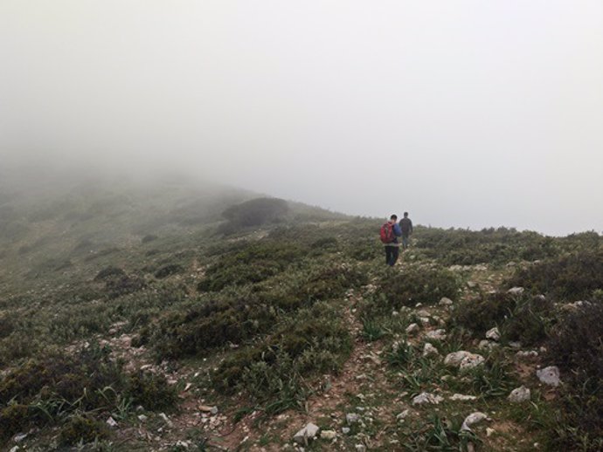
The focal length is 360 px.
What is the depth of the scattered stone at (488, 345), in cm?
651.2
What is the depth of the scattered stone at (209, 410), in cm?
645.5
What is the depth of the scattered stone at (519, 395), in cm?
509.8
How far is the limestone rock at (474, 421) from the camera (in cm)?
482.2
